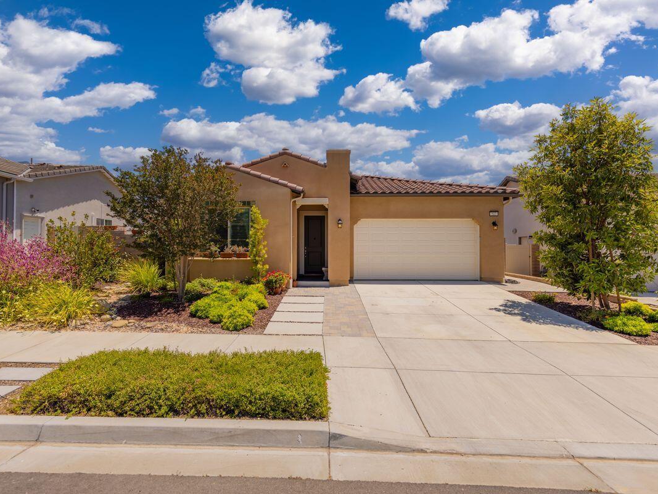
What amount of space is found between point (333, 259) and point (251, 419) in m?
9.29

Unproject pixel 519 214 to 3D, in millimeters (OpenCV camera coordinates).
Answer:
(10046, -1712, 18984)

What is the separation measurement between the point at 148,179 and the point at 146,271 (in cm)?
299

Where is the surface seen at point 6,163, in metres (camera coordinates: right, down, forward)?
(-12.50, -3.24, 13.15)

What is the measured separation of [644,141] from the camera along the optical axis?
8.13 m

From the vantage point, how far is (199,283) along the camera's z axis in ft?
33.2

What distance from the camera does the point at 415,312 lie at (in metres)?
8.78

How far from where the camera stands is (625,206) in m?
7.99

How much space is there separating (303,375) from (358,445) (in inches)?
43.3

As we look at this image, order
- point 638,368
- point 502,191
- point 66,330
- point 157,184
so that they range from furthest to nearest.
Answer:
point 502,191 → point 157,184 → point 66,330 → point 638,368

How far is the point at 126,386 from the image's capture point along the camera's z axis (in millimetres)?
3815

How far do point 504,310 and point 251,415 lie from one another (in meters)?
7.57

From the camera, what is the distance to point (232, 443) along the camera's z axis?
11.2 feet

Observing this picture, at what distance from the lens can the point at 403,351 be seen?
5.99 metres

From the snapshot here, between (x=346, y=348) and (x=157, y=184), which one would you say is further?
(x=157, y=184)

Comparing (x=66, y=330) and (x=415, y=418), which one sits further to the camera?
(x=66, y=330)

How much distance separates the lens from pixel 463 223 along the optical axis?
45.7 ft

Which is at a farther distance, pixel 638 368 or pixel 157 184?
pixel 157 184

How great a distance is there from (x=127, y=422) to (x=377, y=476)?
98.5 inches

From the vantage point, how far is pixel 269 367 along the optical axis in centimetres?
443

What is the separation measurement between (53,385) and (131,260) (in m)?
8.78

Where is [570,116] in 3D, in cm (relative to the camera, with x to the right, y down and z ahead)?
(585, -317, 877)

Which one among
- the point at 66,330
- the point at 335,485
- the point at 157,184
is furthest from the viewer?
the point at 157,184
